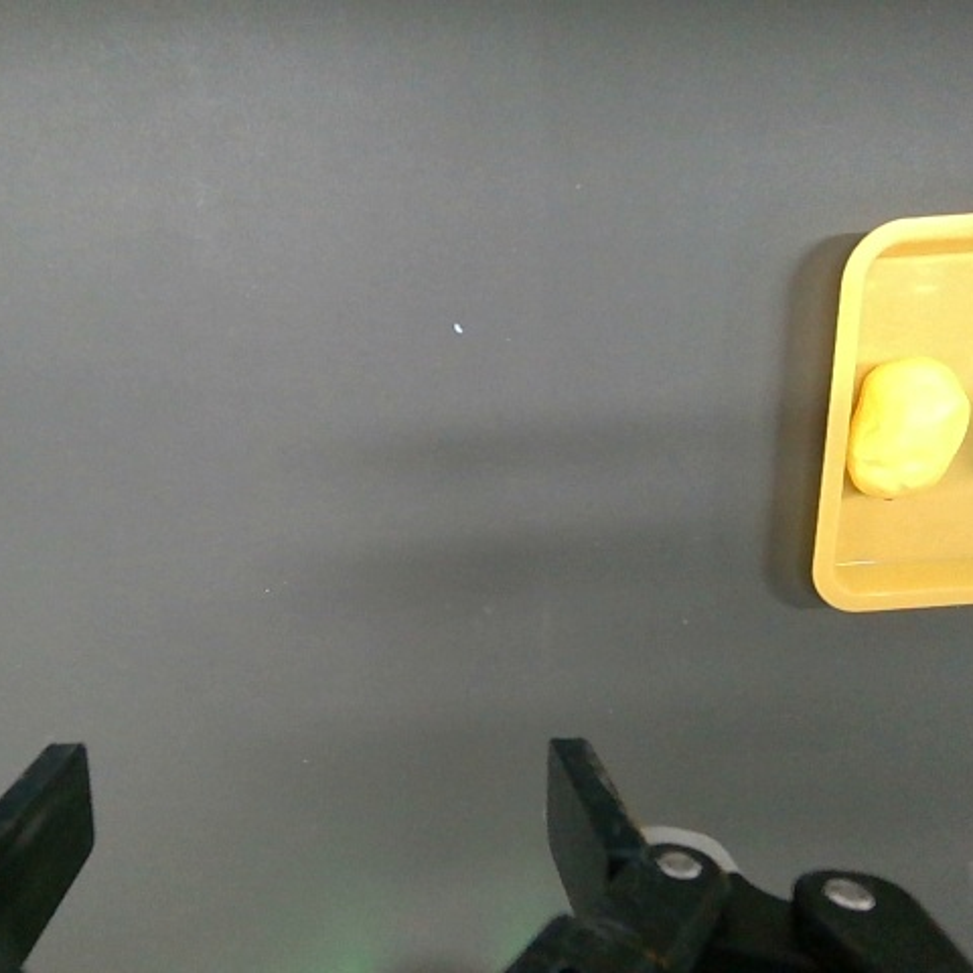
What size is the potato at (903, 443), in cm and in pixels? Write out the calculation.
Actual size: about 9.3 cm
Edges: (886, 499), (929, 358)
Size in pixels = sqrt((929 - 886)^2 + (499 - 358)^2) = 147 px
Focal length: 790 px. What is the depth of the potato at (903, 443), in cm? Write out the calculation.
Distance from the camera = focal length * actual size / size in pixels = 790 * 9.3 / 147 = 50.0 cm
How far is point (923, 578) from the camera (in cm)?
55.4
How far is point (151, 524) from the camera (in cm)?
54.2
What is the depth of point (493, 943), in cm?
64.8
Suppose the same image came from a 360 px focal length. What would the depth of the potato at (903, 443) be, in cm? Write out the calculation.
Distance from the camera = focal length * actual size / size in pixels = 360 * 9.3 / 147 = 22.8 cm
